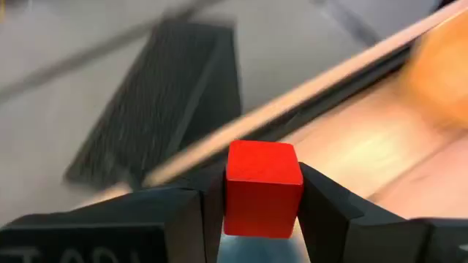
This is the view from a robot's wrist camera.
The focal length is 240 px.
In reality, the red block at (264, 175) is 0.03 meters wide.
The real-world length of the red block at (264, 175) comes to approximately 0.04 meters.
The red block at (264, 175) sits 0.09 meters from the camera.
